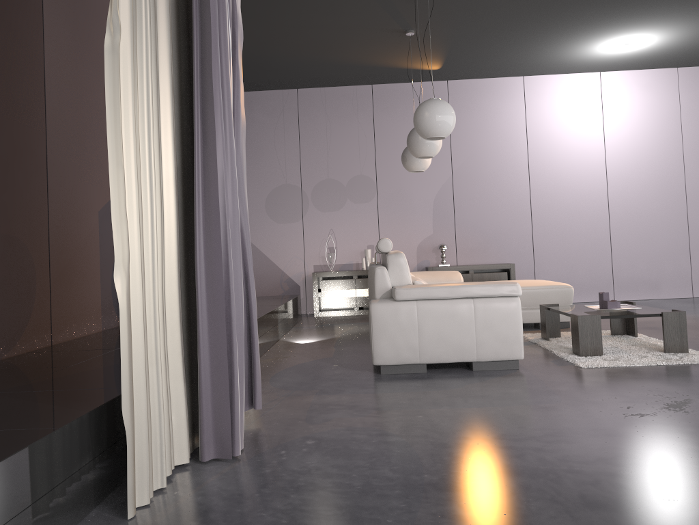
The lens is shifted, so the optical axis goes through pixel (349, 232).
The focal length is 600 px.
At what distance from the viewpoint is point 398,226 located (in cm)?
796

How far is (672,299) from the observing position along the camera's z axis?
25.2 ft

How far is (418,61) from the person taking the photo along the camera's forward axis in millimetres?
7172

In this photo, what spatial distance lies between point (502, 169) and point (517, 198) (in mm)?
420

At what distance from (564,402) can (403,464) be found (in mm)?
1123

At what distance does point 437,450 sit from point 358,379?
1402 millimetres

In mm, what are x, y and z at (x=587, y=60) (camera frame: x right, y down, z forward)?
(2920, -2109, 7422)

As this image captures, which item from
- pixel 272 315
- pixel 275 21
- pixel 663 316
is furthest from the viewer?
pixel 275 21

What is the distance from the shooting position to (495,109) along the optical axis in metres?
7.98

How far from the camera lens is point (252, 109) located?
26.6ft

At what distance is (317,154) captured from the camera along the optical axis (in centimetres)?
804

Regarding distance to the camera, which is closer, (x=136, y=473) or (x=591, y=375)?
(x=136, y=473)

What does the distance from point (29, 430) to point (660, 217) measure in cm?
792

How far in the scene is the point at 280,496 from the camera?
1.89 metres

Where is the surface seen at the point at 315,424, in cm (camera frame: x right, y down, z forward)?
(-15, 85, 270)

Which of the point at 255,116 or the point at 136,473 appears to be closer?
the point at 136,473

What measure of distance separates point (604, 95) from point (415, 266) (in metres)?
3.34

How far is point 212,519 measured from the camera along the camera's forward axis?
5.75ft

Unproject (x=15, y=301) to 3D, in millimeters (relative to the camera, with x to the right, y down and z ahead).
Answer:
(-1770, 366, 3203)

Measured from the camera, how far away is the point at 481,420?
263 cm

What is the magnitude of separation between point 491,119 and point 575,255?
208 cm

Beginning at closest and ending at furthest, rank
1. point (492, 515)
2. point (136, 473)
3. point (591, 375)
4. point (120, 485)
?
point (492, 515) < point (136, 473) < point (120, 485) < point (591, 375)

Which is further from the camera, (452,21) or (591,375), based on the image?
(452,21)
